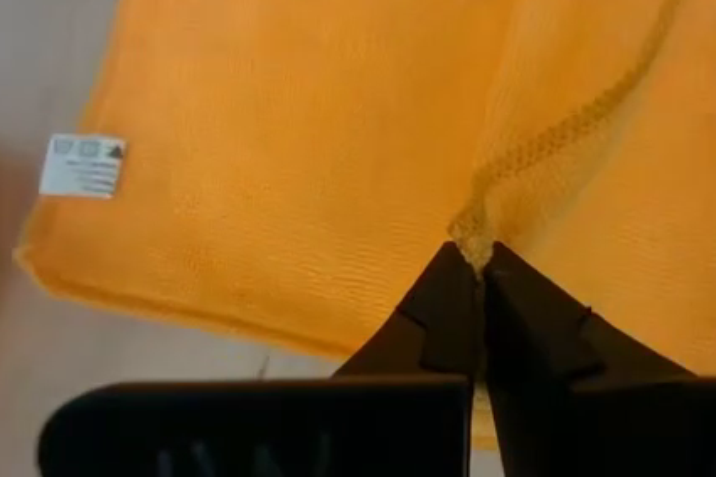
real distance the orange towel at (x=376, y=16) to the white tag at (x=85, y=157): 108 millimetres
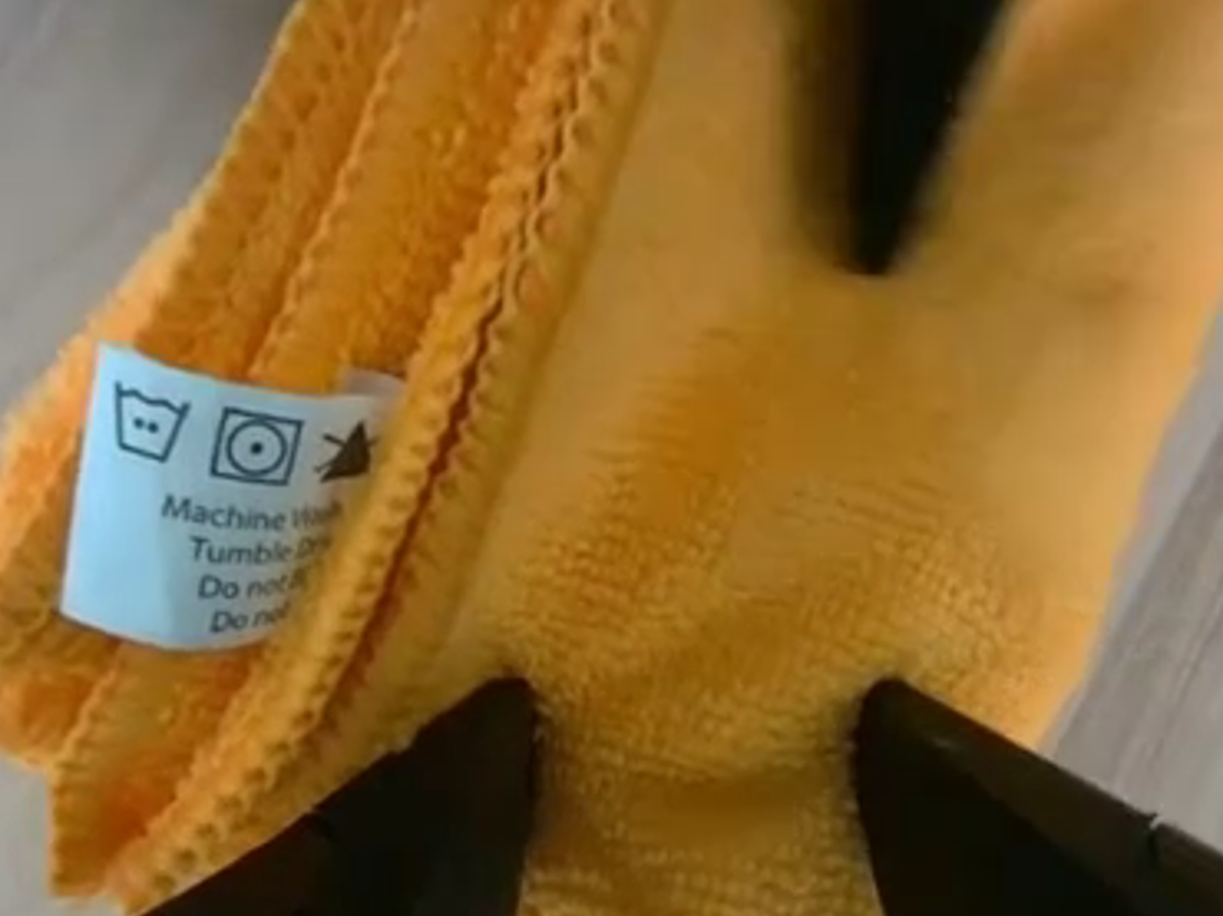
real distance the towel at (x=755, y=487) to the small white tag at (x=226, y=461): 49 millimetres
